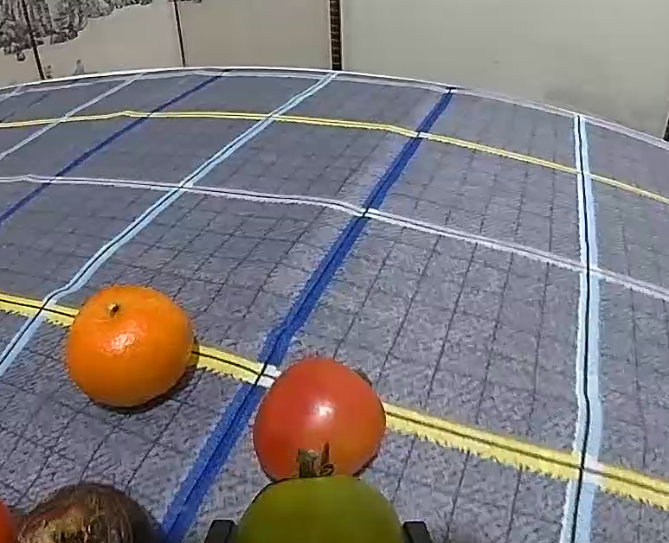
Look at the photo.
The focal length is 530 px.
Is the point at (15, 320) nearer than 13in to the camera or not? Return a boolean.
true
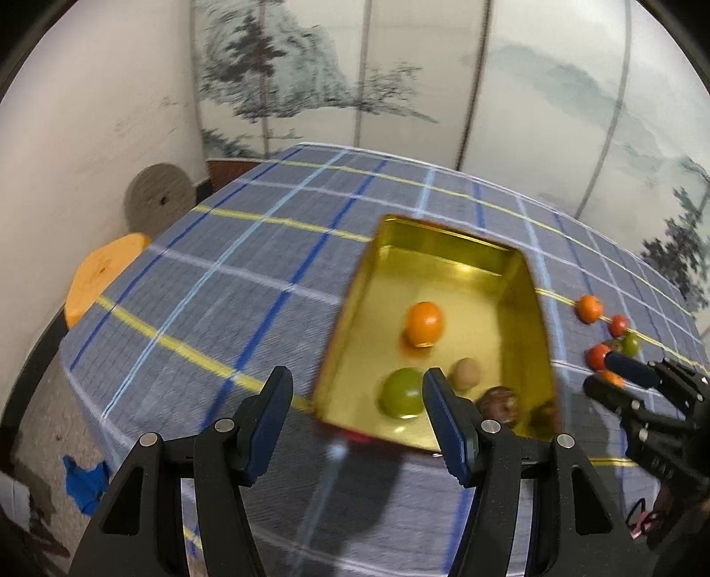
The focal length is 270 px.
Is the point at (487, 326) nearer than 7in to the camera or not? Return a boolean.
false
